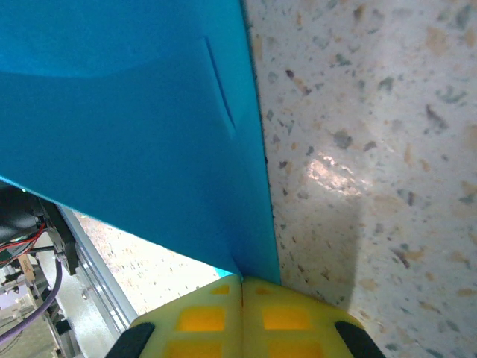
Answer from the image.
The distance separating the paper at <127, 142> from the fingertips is 57 millimeters.
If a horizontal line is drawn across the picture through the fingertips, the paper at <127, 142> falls above it.
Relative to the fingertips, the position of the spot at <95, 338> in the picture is lower.
